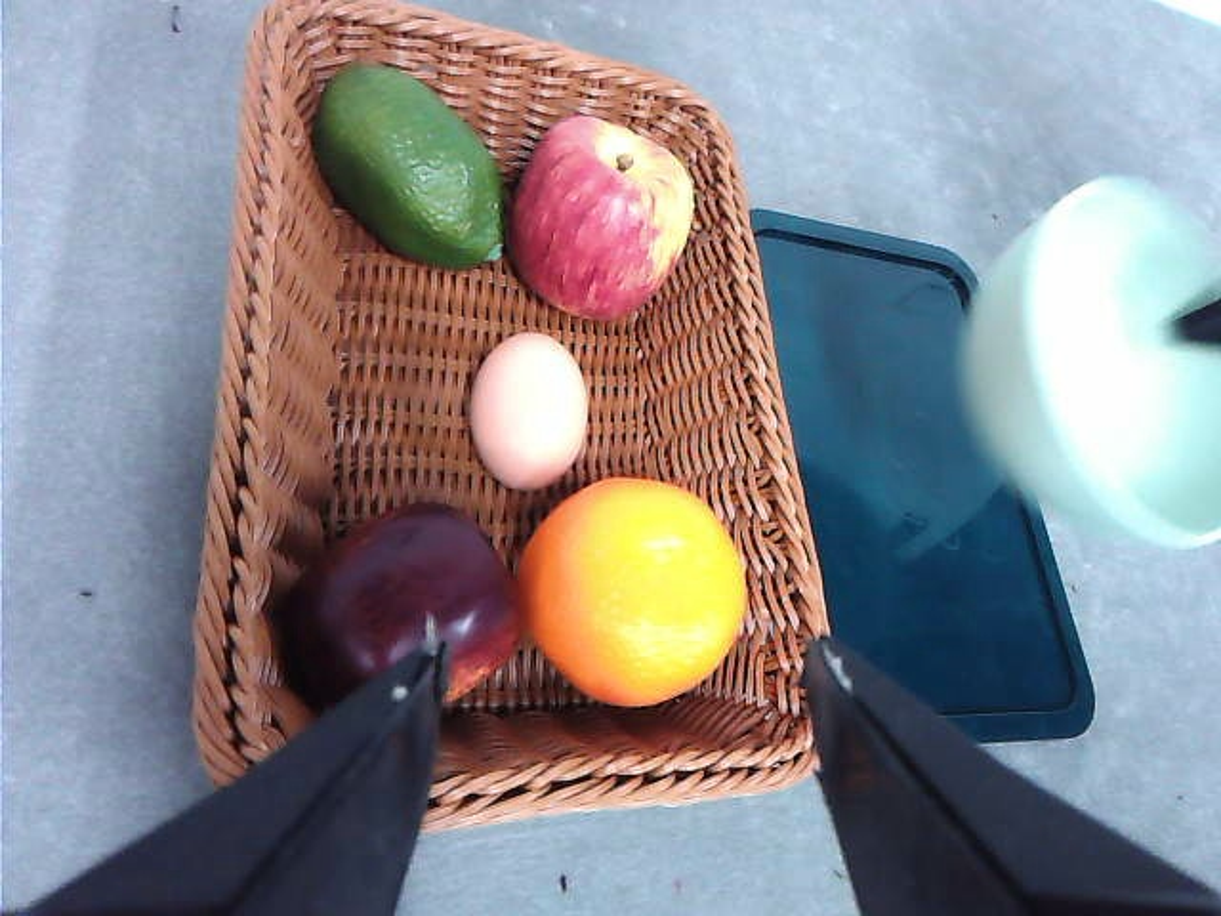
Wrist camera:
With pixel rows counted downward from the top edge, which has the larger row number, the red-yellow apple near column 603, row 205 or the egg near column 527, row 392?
The egg
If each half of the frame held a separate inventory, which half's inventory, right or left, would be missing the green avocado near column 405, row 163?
Right
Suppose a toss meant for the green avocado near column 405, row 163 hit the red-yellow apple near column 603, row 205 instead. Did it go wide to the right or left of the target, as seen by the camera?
Right
